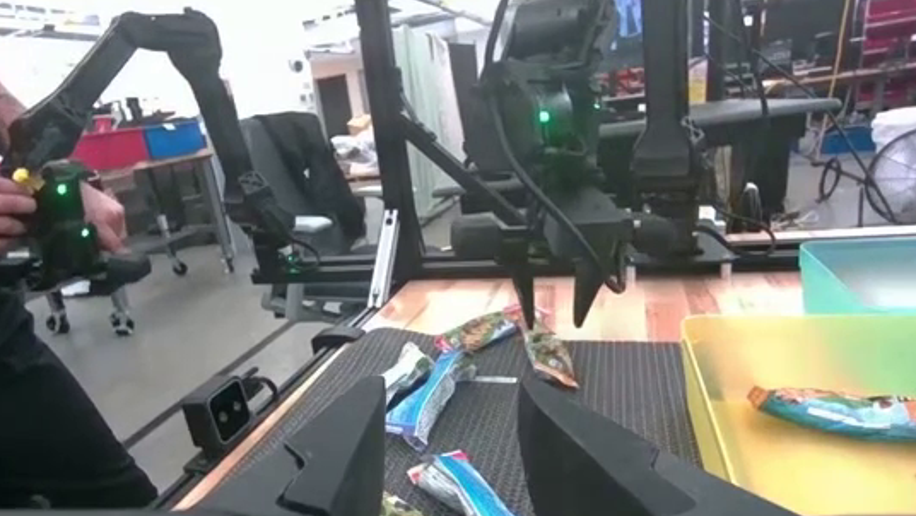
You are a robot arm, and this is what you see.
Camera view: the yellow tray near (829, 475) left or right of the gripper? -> Right
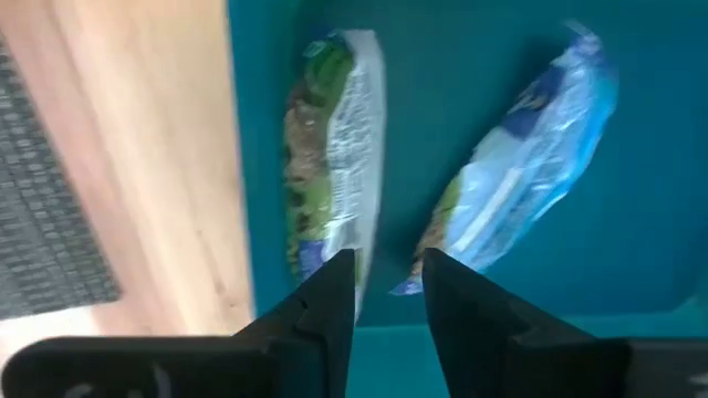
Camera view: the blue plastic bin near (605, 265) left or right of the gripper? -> Right
